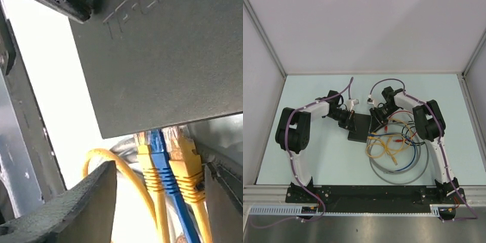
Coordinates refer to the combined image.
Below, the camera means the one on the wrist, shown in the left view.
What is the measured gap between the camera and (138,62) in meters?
0.15

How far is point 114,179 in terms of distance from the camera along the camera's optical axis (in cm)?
13.6

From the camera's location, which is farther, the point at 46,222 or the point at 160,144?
the point at 160,144

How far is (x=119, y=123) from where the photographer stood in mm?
179

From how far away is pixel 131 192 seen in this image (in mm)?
246

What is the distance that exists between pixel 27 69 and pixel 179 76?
1.063ft

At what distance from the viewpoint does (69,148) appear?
1.157 ft

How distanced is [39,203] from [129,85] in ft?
1.45

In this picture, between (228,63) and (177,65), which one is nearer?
(228,63)

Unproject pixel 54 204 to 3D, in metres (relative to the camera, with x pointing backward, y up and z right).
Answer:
(-0.097, -0.023, -0.018)

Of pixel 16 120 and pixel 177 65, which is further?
pixel 16 120

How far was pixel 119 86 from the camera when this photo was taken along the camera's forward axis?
0.17 m

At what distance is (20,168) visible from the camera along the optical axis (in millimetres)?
630

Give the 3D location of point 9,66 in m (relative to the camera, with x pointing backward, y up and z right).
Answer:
(-0.476, 0.073, -0.148)

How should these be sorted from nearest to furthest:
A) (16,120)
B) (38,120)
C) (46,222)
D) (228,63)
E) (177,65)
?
(46,222) < (228,63) < (177,65) < (38,120) < (16,120)

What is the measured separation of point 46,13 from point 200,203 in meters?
0.23

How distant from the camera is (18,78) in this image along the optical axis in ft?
1.51

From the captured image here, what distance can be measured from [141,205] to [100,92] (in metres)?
0.09

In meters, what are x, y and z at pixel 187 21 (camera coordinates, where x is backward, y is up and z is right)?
(-0.115, 0.035, 0.023)

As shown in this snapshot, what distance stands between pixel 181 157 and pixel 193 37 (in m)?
0.06

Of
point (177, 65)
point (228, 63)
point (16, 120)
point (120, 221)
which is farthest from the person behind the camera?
point (16, 120)

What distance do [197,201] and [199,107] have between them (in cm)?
5.8

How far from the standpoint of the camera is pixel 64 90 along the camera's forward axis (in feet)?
1.06
